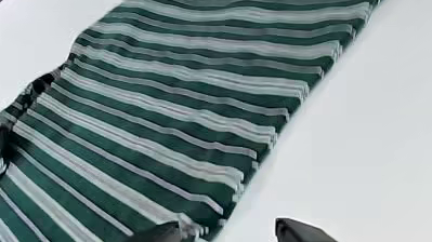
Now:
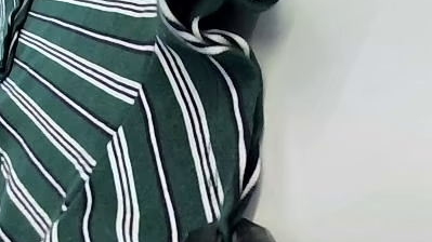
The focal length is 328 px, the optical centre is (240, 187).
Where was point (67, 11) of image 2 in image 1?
[38, 214]
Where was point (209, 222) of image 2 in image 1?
out of view
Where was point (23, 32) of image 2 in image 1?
out of view
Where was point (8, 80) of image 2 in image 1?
out of view
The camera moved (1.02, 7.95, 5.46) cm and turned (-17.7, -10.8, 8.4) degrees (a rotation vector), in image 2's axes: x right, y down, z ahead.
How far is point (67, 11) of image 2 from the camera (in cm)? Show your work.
Same point in image 1: (38, 214)
Lens distortion: small
With the camera's turn undone = (38, 214) rotated by (17.7, 10.8, -8.4) degrees = (112, 137)
Shift in y = 137 - 11 = 126 px
Pixels from centre = 137 - 187 = -50 px
Depth = (focal length * move down - pixels from centre * move ahead) / shift = (328 * 7.95 - (-50) * 5.46) / 126 = (2607.6 - (-273)) / 126 = 2880.6 / 126 = 22.9 cm
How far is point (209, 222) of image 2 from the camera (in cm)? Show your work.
Same point in image 1: out of view, so can't triangulate
Depth by eye ~ 11.1 cm
